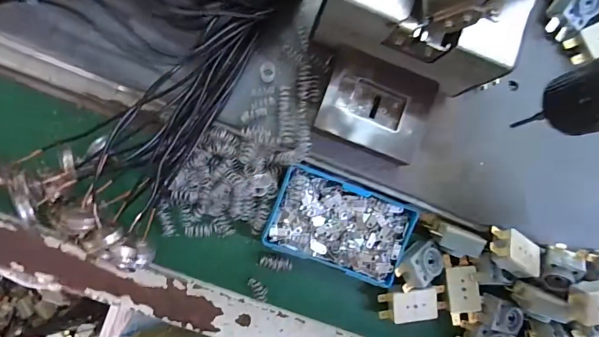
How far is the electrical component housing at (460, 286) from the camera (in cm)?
32.7
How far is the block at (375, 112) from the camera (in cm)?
29.4
